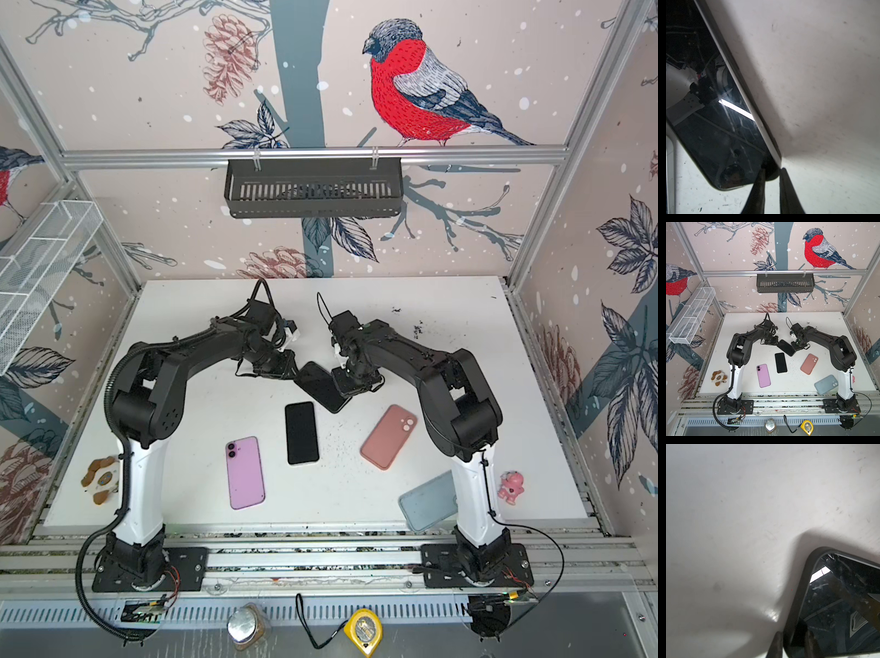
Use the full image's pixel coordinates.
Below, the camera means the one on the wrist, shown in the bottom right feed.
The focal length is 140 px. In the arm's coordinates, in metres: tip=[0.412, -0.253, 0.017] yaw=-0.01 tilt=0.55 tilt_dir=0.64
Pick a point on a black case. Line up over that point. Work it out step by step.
Black case: at (798, 590)
Where the gripper would land: (791, 639)
Error right in the image ≈ 0.006 m
Error up in the image ≈ 0.030 m
Image right, in the arm's axes = (cos(yaw), sin(yaw)) = (cos(-0.01), sin(-0.01)) = (1.000, -0.010)
Image up, in the arm's axes = (-sin(yaw), cos(yaw)) = (0.010, 1.000)
Move = error right · image right + error up · image up = 0.006 · (1.000, -0.010) + 0.030 · (0.010, 1.000) = (0.006, 0.030) m
Target = tip + move = (0.412, -0.253) + (0.006, 0.030) = (0.418, -0.223) m
Distance to move = √(0.006² + 0.030²) = 0.031 m
Lined up before moving (within 0.02 m)? 0.031 ≥ 0.02, so no
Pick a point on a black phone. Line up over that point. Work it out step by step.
Black phone: at (844, 619)
Where the gripper would land: (791, 639)
Error right in the image ≈ 0.041 m
Error up in the image ≈ 0.004 m
Image right, in the arm's axes = (cos(yaw), sin(yaw)) = (cos(-0.01), sin(-0.01)) = (1.000, -0.010)
Image up, in the arm's axes = (-sin(yaw), cos(yaw)) = (0.010, 1.000)
Move = error right · image right + error up · image up = 0.041 · (1.000, -0.010) + 0.004 · (0.010, 1.000) = (0.041, 0.004) m
Target = tip + move = (0.412, -0.253) + (0.041, 0.004) = (0.453, -0.249) m
Distance to move = √(0.041² + 0.004²) = 0.041 m
Lined up before moving (within 0.02 m)? 0.041 ≥ 0.02, so no
